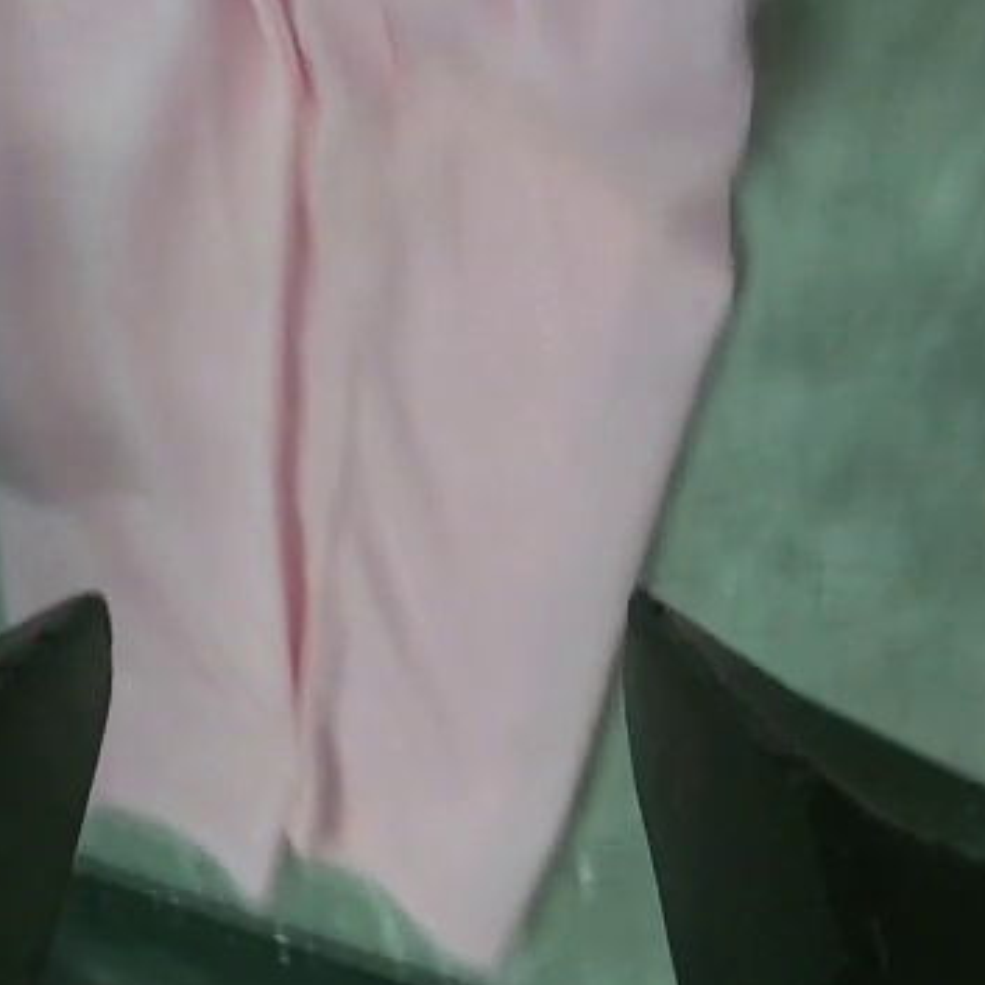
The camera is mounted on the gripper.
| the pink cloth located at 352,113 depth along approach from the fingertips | 16.0 centimeters. |
